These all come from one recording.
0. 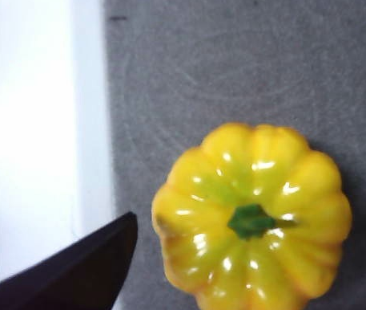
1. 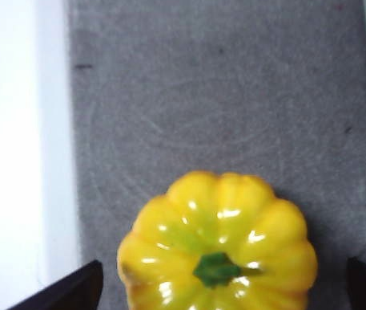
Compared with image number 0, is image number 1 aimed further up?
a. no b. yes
b.

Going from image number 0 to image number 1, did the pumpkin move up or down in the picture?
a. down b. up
a.

